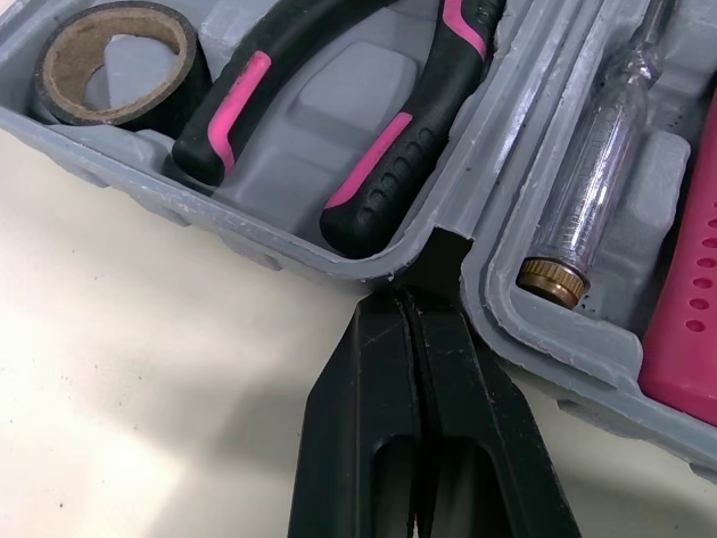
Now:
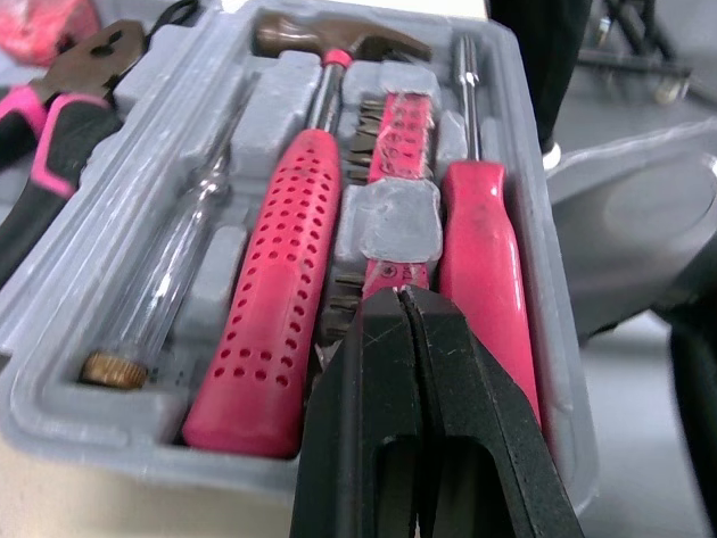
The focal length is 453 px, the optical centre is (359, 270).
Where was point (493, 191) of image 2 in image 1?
out of view
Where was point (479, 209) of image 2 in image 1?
out of view
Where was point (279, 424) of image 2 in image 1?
out of view
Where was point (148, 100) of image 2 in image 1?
out of view
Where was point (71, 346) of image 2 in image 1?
[526, 246]
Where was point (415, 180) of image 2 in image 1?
out of view
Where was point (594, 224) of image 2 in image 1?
out of view
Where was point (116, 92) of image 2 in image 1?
out of view
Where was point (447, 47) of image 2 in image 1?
out of view
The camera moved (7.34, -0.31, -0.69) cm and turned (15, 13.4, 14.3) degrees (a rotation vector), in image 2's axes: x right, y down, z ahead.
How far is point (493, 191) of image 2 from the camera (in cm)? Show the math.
Same point in image 1: out of view, so can't triangulate
Depth by eye ≈ 13.4 cm
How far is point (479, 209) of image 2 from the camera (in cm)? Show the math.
Same point in image 1: out of view, so can't triangulate
Depth by eye ≈ 13.0 cm
